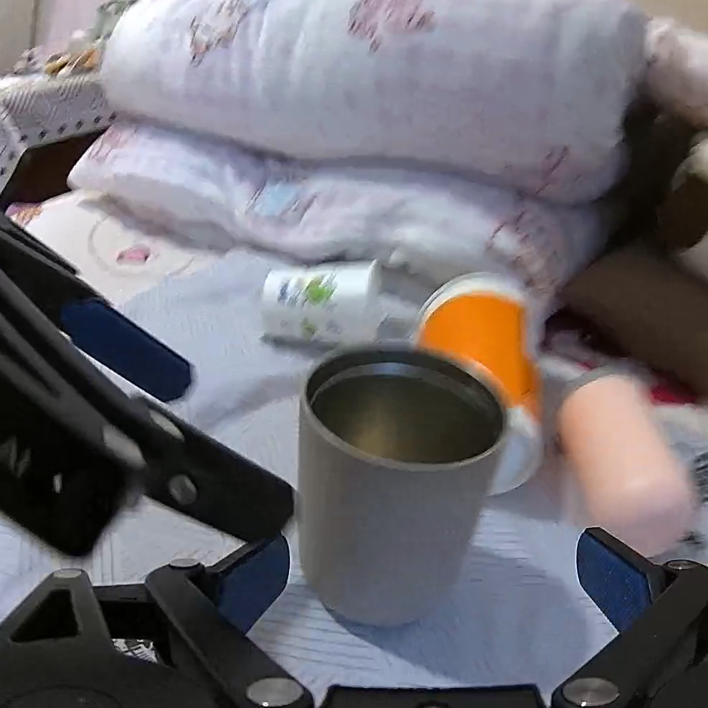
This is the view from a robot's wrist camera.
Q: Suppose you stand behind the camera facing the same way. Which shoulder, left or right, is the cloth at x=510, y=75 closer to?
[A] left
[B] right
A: B
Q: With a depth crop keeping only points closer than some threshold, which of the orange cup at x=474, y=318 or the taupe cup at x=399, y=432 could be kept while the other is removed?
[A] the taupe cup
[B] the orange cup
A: A
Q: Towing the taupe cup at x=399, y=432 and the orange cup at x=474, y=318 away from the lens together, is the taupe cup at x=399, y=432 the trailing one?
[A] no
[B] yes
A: B
